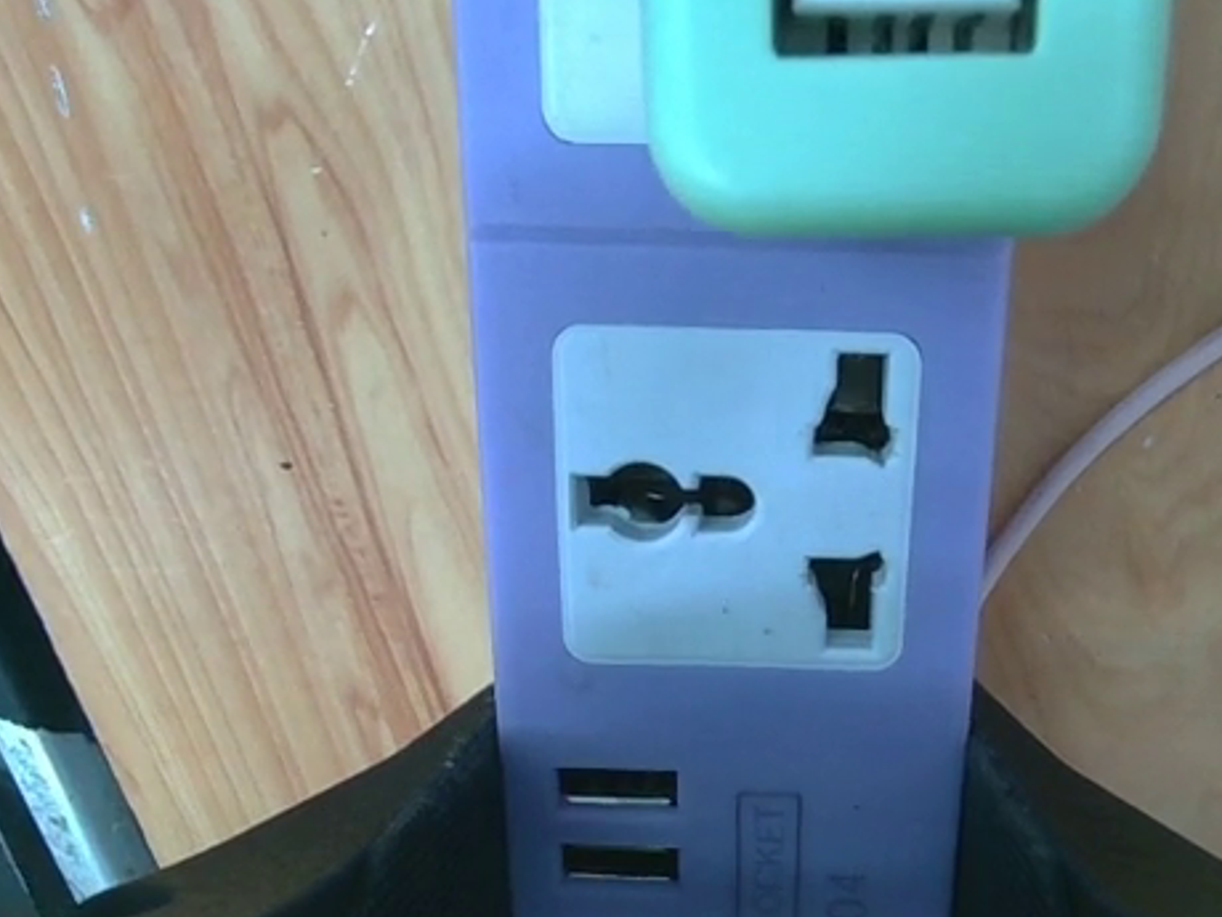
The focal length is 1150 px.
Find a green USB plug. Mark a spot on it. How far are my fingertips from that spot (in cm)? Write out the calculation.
Where the fingertips would meet: at (740, 694), depth ≈ 14.9 cm
Green USB plug: at (901, 59), depth ≈ 7.3 cm
Forward = object depth - fingertip depth = 7.3 - 14.9 = -7.6 cm
Right of the fingertips ≈ 1.3 cm
Down from the fingertips ≈ -5.0 cm
Total distance = √(forward² + right² + down²) = √((-7.6)² + 1.3² + (-5.0)²) = 9.2 cm
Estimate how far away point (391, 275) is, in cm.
14.8
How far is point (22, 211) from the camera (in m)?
0.157
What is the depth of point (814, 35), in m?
0.074
